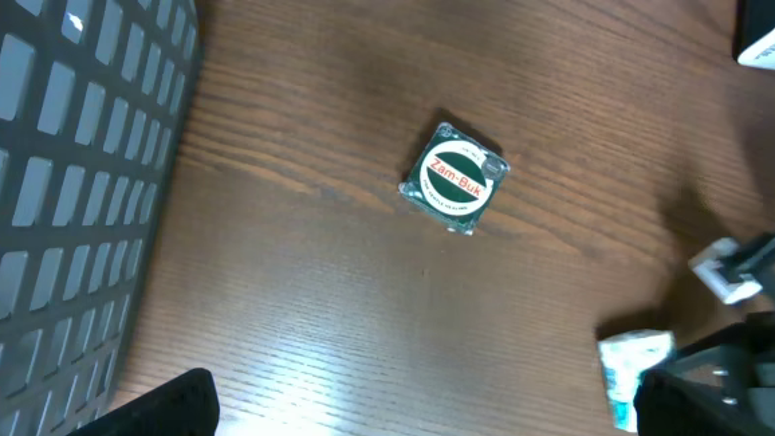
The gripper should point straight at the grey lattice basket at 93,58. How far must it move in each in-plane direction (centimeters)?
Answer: left 13.4 centimetres, then up 6.2 centimetres
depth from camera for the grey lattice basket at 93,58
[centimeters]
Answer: 17.6 centimetres
